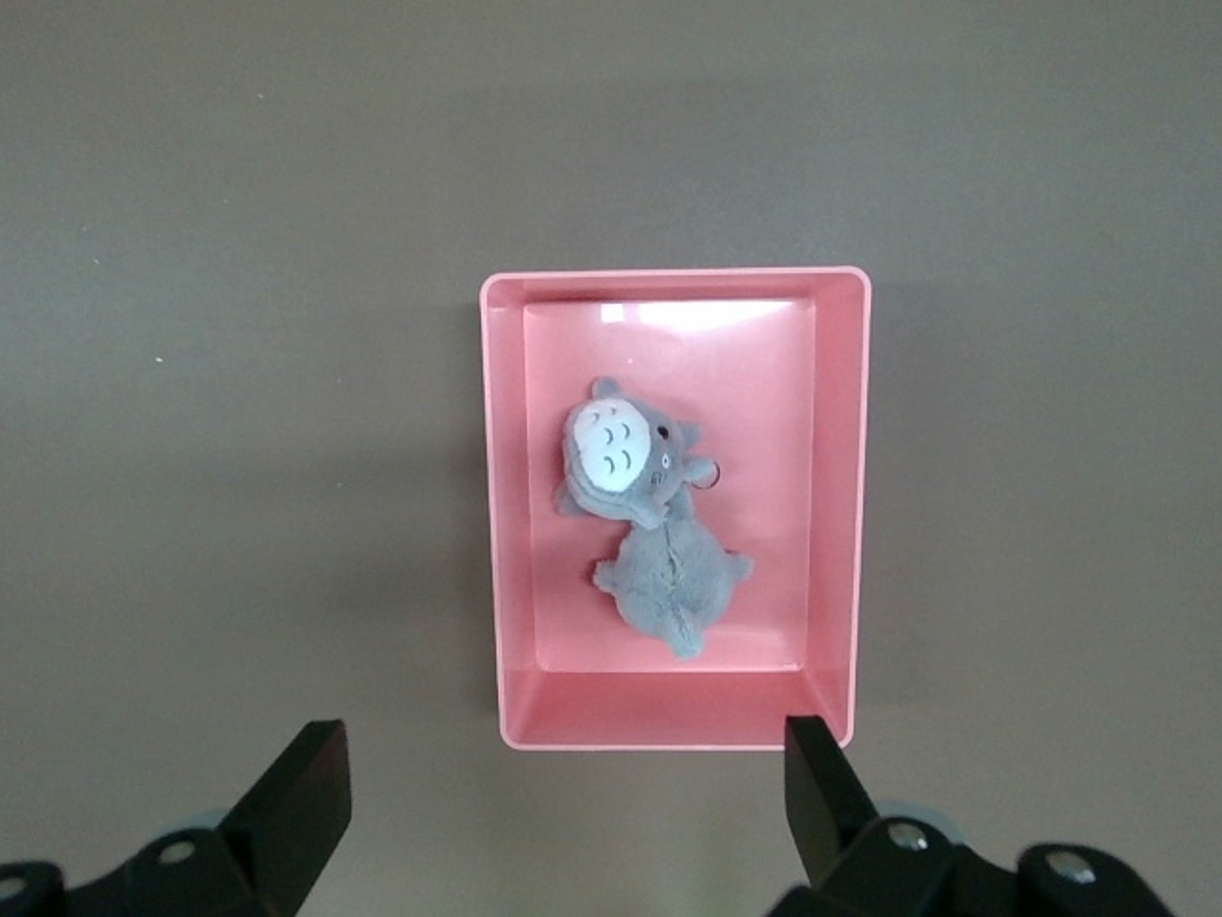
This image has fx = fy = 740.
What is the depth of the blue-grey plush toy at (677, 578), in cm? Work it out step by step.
Real span ≈ 8.8 cm
Edge pixels: (632, 528), (715, 620)
Span in the image = √((715 − 632)² + (620 − 528)²) = 124 px
Depth = focal length × real span / span in the image = 740 × 8.8 / 124 = 52.5 cm
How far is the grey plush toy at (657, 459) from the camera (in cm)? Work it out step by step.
Real span ≈ 11.2 cm
Edge pixels: (564, 441), (714, 470)
Span in the image = √((714 − 564)² + (470 − 441)²) = 153 px
Depth = focal length × real span / span in the image = 740 × 11.2 / 153 = 54.2 cm
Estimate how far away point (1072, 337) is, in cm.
54.0
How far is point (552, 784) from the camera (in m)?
0.62
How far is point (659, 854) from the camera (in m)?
0.62
